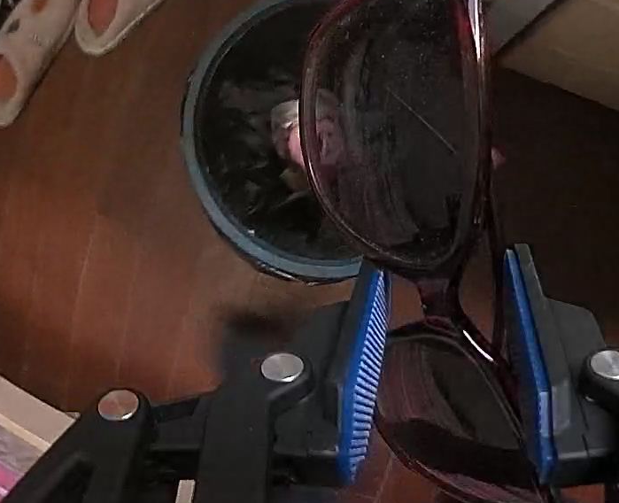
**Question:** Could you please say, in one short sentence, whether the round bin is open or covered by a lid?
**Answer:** The round bin is open at the top.

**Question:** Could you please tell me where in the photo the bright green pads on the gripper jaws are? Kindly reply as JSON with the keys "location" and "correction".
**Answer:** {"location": "lower part of the photo, on the inner faces of the two jaws", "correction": "The pads are blue, not bright green."}

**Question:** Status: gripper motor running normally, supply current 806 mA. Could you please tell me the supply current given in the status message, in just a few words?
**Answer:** 806 mA

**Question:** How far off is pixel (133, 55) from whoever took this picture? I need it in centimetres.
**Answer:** 78.3

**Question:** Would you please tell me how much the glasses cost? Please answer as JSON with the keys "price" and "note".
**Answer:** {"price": null, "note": "I can't tell the price of the glasses from a photo."}

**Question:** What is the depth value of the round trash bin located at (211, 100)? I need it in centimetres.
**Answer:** 51.2

